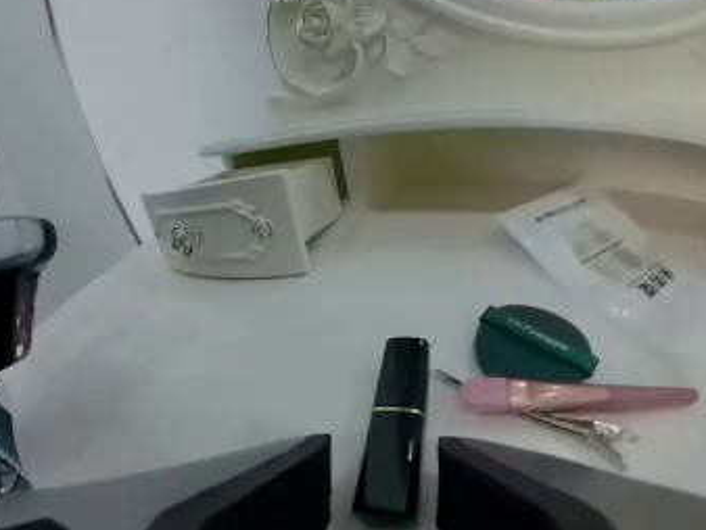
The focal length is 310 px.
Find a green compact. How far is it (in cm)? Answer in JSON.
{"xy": [535, 343], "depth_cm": 13.7}
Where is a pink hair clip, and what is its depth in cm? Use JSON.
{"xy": [581, 397], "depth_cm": 11.4}
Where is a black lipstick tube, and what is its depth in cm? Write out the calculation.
Pixel: (389, 435)
Opposite edges: (368, 428), (422, 433)
Size in the image = sqrt((422 - 368)^2 + (433 - 428)^2) = 54 px
Physical size ≈ 2.0 cm
Depth = focal length * physical size / size in the image = 310 * 2.0 / 54 = 11.5 cm
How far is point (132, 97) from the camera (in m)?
0.488
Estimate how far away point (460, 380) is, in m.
0.138
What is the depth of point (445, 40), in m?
0.264
